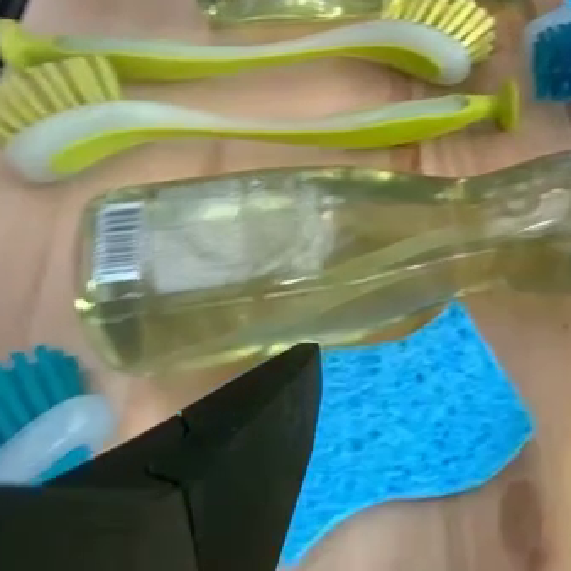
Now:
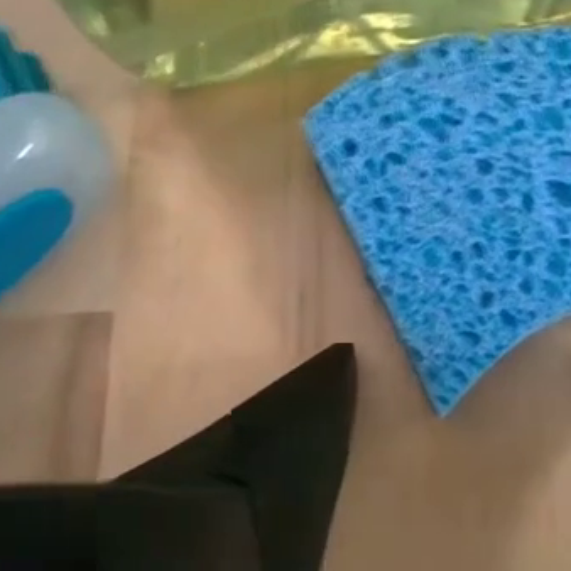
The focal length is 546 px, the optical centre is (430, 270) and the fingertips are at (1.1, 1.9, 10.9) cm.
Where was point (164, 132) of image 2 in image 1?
[144, 398]
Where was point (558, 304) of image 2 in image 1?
[348, 507]
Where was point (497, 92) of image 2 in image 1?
[327, 385]
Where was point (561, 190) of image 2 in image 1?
[355, 442]
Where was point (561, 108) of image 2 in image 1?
[360, 395]
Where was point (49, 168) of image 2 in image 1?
[82, 435]
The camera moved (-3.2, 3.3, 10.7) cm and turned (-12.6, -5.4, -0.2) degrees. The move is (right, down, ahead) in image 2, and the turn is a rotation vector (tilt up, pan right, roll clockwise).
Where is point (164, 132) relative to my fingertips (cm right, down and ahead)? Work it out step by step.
In image 1: (144, 398)
Lens distortion: small
With the camera's turn undone = (144, 398) rotated by (12.6, 5.4, 0.2) degrees = (213, 272)
Parallax in y = 272 - 132 = 140 px
Pixels from centre = 272 - 270 = 2 px
Depth = (focal length · move down - pixels from centre · move ahead) / parallax = (546 · 3.3 - 2 · 10.7) / 140 = (1801.8 - 21.4) / 140 = 1780.4 / 140 = 12.7 cm
Right of the camera = (x - centre x) · depth / focal length = (164 - 430) · 12.7 / 546 = -6.2 cm
Down from the camera = (y - centre y) · depth / focal length = (132 - 270) · 12.7 / 546 = -3.2 cm
Offset = (right, down, depth) - fingertips = (-6.2, -3.2, 12.7) - (1.1, 1.9, 10.9) = (-7.3, -5.1, 1.8) cm
If I closed now, would that point be between the fingertips? no
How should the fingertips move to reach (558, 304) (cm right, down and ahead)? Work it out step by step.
In image 1: (348, 507)
Lens distortion: small
With the camera's turn undone = (348, 507) rotated by (12.6, 5.4, 0.2) degrees = (403, 373)
Parallax in x = 403 - 558 = -155 px
Pixels from centre = 403 - 430 = -27 px
Depth = (focal length · move right - pixels from centre · move ahead) / parallax = (546 · (-3.2) - (-27) · 10.7) / (-155) = (-1747.2 - (-288.9)) / (-155) = -1458.3 / (-155) = 9.4 cm
Right of the camera = (x - centre x) · depth / focal length = (558 - 430) · 9.4 / 546 = 2.2 cm
Down from the camera = (y - centre y) · depth / focal length = (304 - 270) · 9.4 / 546 = 0.6 cm
Offset = (right, down, depth) - fingertips = (2.2, 0.6, 9.4) - (1.1, 1.9, 10.9) = (1.1, -1.3, -1.5) cm
If I closed now, would that point be between the fingertips? maybe
